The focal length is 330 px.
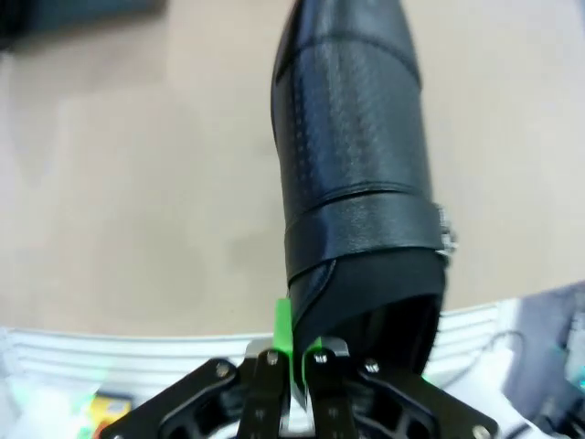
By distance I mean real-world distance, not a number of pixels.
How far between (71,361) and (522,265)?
0.751 metres

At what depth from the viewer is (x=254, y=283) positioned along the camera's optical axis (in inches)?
13.39

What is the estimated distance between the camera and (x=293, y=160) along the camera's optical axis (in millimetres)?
134

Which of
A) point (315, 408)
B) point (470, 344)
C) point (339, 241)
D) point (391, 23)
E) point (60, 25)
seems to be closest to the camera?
point (315, 408)

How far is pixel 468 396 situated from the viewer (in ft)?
1.589

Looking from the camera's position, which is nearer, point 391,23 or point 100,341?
point 391,23

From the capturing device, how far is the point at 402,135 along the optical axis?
0.125m

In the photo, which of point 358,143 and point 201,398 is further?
point 358,143

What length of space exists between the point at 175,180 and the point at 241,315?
0.156 m

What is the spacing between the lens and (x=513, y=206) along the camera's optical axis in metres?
0.364

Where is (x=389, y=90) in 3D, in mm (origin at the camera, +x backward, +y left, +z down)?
(-128, -40, -57)

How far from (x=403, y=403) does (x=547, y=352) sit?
7.469 feet

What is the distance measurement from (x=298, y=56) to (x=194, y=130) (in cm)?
20.4

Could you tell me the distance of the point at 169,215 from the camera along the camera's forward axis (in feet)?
1.047

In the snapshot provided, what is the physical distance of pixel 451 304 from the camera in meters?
0.375

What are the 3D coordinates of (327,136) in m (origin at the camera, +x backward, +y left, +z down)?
(-0.124, -0.013, -0.034)

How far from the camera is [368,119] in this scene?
0.403 ft

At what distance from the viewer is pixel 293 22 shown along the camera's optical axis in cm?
13.6

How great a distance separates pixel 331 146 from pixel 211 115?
22.2 cm

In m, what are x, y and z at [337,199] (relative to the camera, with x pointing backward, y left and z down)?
(-0.119, -0.016, -0.009)

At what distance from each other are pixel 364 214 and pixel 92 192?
30.6cm

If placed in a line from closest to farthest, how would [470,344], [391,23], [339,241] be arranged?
[339,241], [391,23], [470,344]

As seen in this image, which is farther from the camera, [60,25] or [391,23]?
[60,25]
